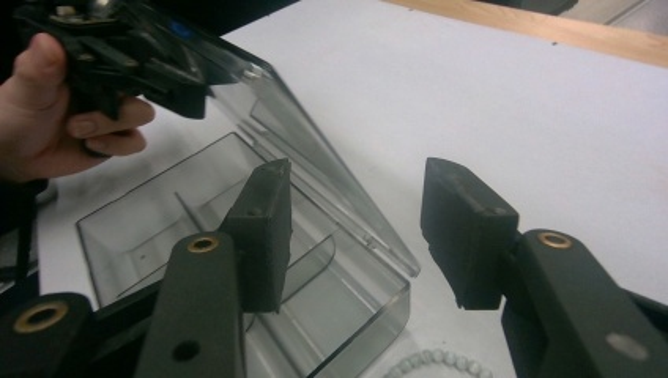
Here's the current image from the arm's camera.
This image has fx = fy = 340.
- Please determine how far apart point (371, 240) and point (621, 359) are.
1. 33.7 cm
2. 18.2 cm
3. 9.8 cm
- 2. 18.2 cm
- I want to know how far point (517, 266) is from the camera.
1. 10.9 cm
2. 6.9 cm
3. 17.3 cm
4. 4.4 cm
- 2. 6.9 cm
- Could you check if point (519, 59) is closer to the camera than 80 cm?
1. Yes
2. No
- 1. Yes
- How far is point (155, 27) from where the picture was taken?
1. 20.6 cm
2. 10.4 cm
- 1. 20.6 cm
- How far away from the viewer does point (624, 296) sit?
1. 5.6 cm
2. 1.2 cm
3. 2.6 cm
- 1. 5.6 cm
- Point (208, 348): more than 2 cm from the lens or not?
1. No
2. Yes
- 2. Yes
